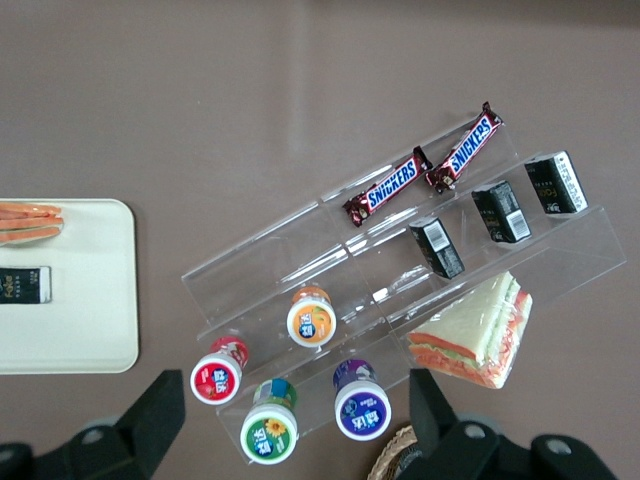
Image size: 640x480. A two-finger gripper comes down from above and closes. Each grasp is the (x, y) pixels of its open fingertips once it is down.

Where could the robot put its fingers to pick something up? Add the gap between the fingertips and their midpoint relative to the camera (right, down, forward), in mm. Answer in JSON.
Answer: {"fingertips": [[406, 258], [461, 234]], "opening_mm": 77, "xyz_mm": [139, 7, 488]}

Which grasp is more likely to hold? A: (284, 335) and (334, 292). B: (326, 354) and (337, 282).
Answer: A

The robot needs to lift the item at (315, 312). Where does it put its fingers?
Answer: [[280, 315], [343, 316]]

